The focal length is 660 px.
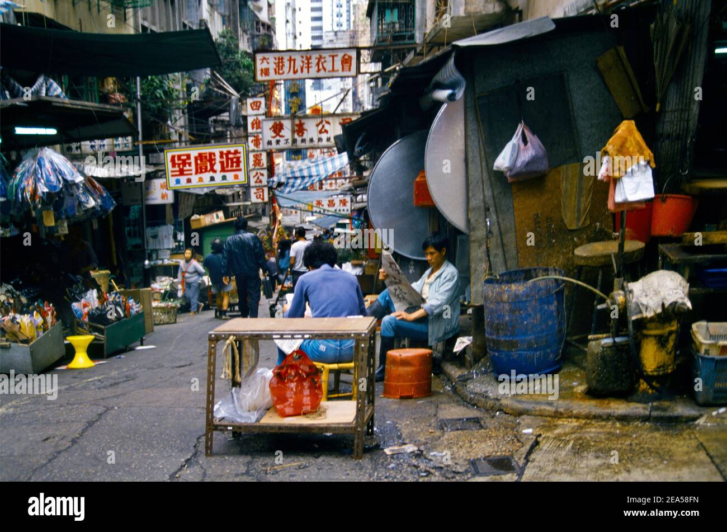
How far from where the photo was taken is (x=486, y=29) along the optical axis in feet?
39.7

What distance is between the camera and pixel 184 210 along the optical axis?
2625cm

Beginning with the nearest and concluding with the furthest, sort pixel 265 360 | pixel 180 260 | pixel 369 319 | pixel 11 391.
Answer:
pixel 369 319, pixel 11 391, pixel 265 360, pixel 180 260

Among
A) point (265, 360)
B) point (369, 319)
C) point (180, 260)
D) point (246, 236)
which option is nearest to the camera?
point (369, 319)

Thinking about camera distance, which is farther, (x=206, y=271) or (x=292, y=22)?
(x=292, y=22)

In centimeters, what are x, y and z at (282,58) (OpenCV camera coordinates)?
(-176, -452, 1445)

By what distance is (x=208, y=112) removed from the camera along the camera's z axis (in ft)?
105

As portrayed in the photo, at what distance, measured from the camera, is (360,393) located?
5180 millimetres

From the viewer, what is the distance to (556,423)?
572 cm

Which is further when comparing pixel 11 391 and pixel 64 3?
pixel 64 3

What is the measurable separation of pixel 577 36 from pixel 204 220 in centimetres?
2176

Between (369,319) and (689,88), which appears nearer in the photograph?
(369,319)

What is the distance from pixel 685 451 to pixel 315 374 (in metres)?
2.91

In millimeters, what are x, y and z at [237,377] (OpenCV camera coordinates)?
(-1132, 1004, 5953)

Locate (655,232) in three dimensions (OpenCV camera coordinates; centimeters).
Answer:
(304, -34, 692)

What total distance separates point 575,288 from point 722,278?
5.77 ft

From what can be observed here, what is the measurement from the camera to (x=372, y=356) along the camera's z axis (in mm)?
5824

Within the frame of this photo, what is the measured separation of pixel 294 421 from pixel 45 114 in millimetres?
7631

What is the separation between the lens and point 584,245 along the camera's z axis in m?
7.32

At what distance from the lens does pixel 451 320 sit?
8.07 meters

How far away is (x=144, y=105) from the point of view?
22.9m

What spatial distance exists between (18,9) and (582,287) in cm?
1308
